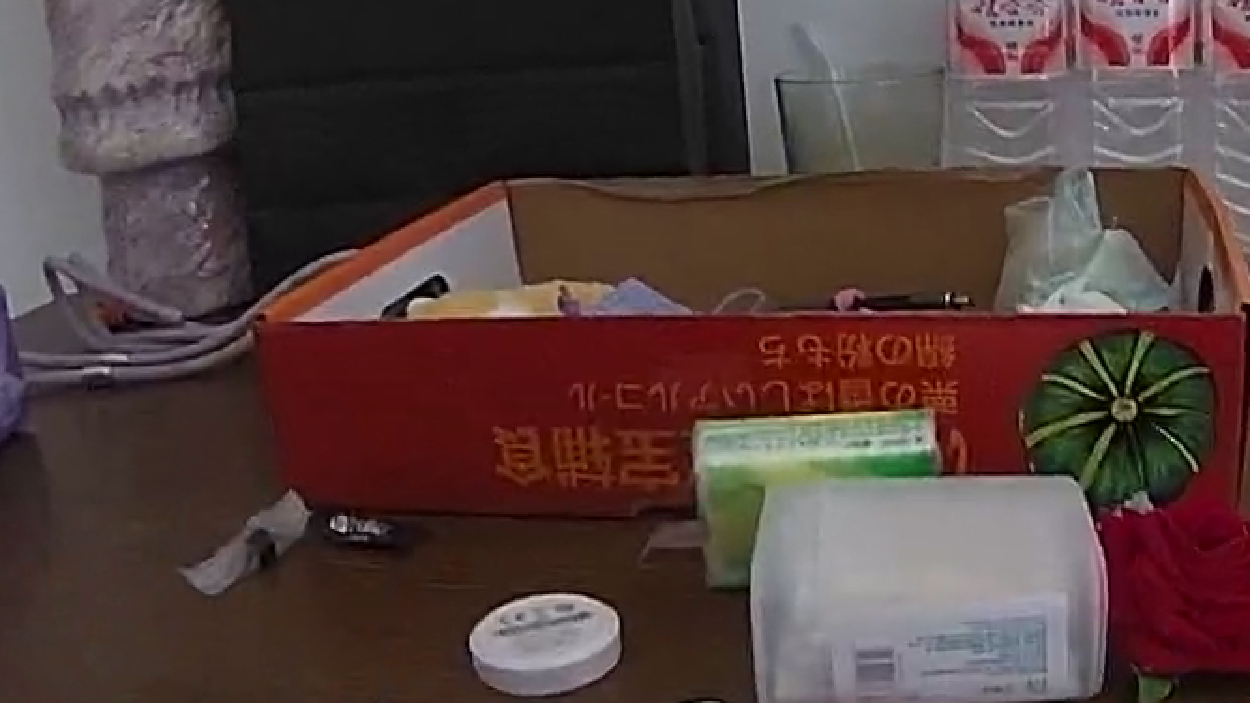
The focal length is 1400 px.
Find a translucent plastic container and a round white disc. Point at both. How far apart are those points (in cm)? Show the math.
Translucent plastic container: pixel (926, 589), depth ≈ 32.3 cm
Round white disc: pixel (542, 642), depth ≈ 36.3 cm
Difference across the image ≈ 10.0 cm
Depth difference = 36.3 - 32.3 = 4.0 cm
Straight-line distance = √(difference across the image² + depth difference²) = √(10.0² + 4.0²) = 10.8 cm
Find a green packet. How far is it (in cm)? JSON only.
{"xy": [823, 467], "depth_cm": 37.4}
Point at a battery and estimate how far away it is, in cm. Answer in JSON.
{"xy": [362, 533], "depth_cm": 44.1}
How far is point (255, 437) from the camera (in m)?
0.56
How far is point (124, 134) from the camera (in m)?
0.70
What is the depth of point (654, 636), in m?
0.38
